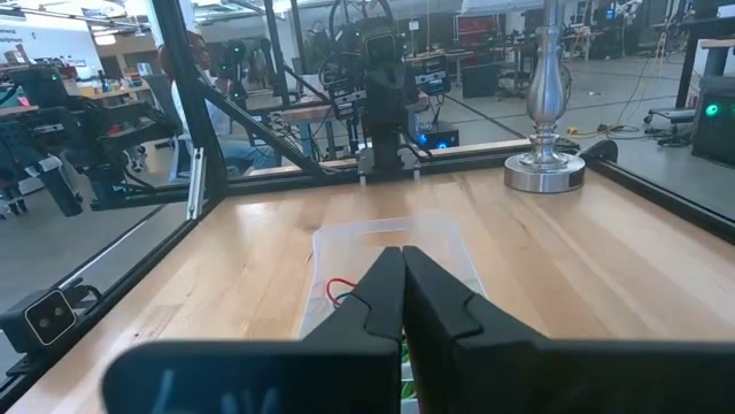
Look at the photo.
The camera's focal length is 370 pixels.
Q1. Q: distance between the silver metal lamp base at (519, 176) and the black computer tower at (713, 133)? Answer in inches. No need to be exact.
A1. About 113 inches

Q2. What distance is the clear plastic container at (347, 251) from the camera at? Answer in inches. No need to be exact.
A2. About 20 inches

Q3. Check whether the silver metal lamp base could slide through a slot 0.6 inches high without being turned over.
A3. No

